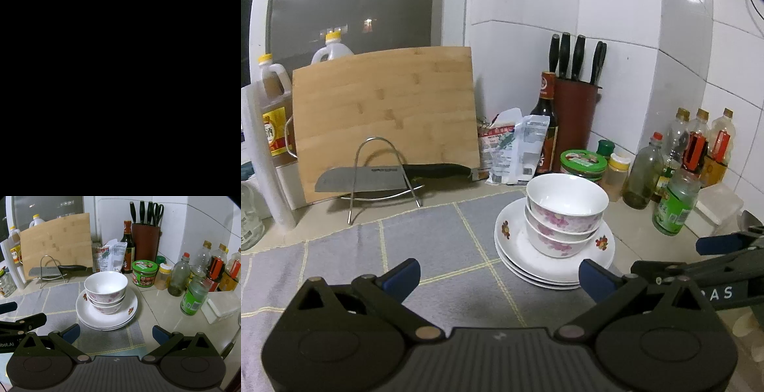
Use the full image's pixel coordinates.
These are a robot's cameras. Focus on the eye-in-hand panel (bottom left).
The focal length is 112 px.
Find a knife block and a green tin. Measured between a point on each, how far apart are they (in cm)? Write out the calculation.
Knife block: at (145, 242), depth: about 42.7 cm
Green tin: at (144, 272), depth: about 39.4 cm
Offset in the image plane: about 14.8 cm
Depth offset = 42.7 - 39.4 = 3.3 cm
Straight-line distance = sqrt(offset in the image plane^2 + depth offset^2) = sqrt(14.8^2 + 3.3^2) = 15.2 cm
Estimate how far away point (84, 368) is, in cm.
4.6
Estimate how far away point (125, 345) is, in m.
0.272
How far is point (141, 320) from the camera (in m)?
0.328
